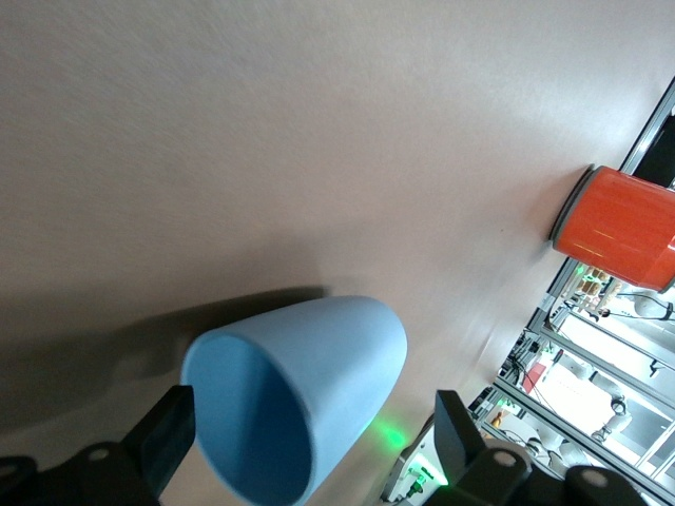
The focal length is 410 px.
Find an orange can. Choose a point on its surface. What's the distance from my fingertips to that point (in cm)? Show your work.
Where the fingertips would meet: at (315, 412), depth ≈ 16.4 cm
Orange can: at (615, 224), depth ≈ 70.8 cm
Forward = object depth - fingertip depth = 70.8 - 16.4 = 54.4 cm
Right of the fingertips ≈ 49.0 cm
Down from the fingertips ≈ -12.1 cm
Distance = sqrt(forward^2 + right^2 + down^2) = sqrt(54.4^2 + 49.0^2 + (-12.1)^2) = 74.2 cm
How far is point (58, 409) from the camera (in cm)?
14.4
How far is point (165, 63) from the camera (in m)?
0.115
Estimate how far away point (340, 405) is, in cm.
15.8
